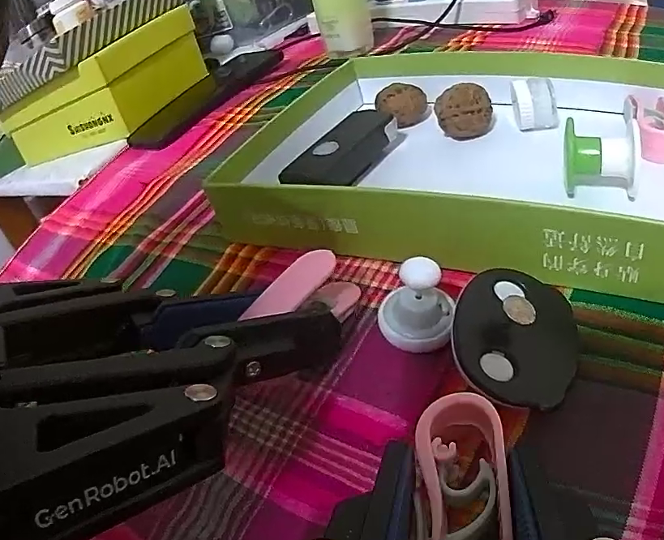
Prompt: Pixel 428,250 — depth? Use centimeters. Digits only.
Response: 18

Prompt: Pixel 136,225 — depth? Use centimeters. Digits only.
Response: 30

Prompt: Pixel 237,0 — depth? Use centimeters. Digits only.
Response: 59

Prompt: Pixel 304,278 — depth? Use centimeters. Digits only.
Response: 16

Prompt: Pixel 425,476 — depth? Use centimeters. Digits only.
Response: 11

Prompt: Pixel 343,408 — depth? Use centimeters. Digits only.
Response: 15

